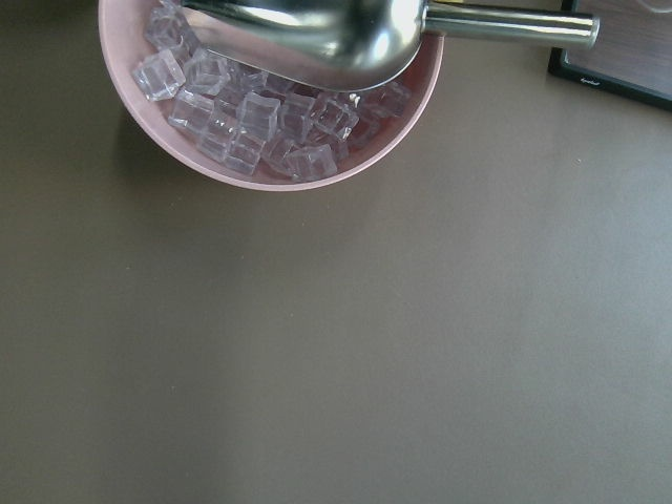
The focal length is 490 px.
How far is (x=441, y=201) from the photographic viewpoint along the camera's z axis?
0.383 metres

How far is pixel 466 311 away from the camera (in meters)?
0.382

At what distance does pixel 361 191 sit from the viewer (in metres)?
0.376

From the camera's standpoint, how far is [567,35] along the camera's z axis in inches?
10.46

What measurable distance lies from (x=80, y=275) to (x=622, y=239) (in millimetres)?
423

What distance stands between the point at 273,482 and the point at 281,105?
27.0cm

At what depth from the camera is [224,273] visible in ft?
1.188

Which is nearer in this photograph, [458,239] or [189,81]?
[189,81]

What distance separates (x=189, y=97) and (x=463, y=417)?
30.7cm

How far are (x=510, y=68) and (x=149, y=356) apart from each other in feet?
1.178

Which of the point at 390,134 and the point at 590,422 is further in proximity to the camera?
the point at 590,422

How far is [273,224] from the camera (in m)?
0.368

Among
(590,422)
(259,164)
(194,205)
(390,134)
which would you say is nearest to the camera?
(390,134)

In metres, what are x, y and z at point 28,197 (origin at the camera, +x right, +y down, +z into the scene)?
(-0.222, -0.038, 0.349)

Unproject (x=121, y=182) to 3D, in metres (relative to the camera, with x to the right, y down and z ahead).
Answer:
(-0.159, -0.050, 0.357)

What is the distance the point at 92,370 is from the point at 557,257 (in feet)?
1.196

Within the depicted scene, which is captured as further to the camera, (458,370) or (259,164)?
(458,370)

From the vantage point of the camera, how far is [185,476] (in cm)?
35.3

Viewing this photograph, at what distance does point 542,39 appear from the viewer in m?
0.272

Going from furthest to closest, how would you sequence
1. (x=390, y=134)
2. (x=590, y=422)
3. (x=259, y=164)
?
(x=590, y=422) → (x=259, y=164) → (x=390, y=134)

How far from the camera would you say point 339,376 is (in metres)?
0.369

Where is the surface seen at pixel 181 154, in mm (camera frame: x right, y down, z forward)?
(-87, -53, 270)

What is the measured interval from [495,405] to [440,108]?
0.238 meters
